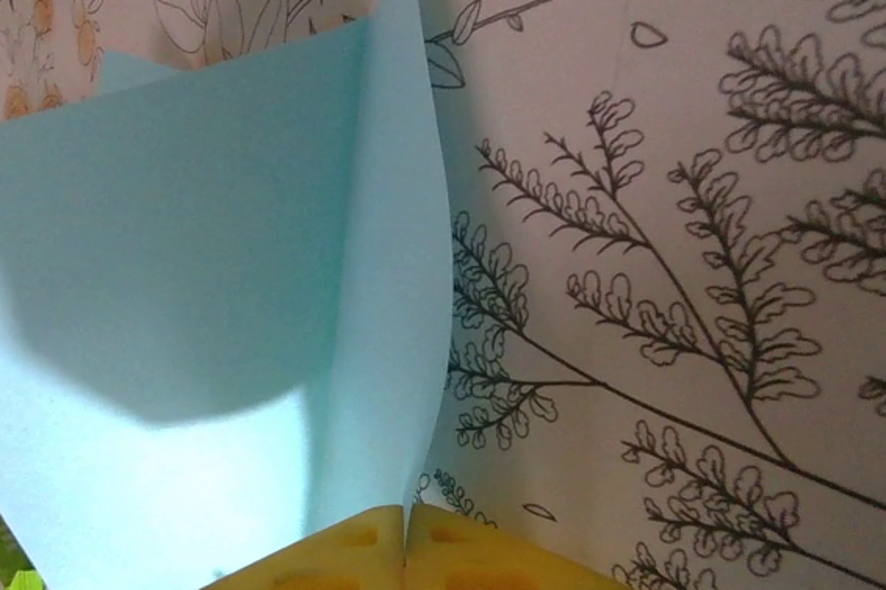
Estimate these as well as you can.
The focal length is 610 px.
Getting the fingertips onto the blue paper seen at (169, 291) requires moving 4 cm left, 3 cm up and 1 cm forward.
